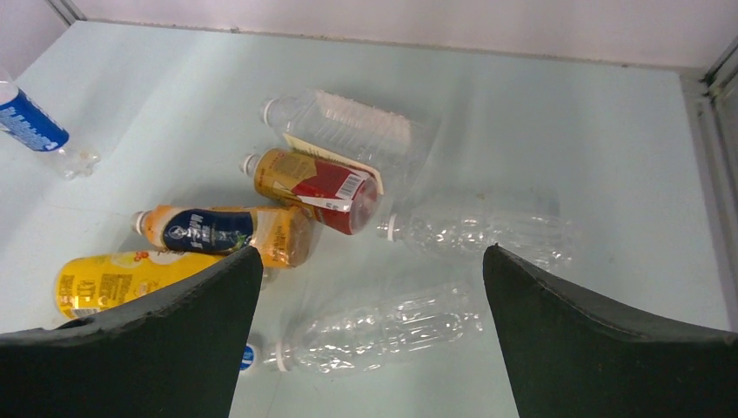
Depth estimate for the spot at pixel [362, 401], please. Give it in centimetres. 36.4
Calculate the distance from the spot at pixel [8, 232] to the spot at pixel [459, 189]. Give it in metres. 0.612
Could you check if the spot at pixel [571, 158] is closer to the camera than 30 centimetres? No
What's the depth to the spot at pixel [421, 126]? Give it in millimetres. 520
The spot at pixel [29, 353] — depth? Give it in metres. 0.051
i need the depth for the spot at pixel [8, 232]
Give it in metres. 0.507
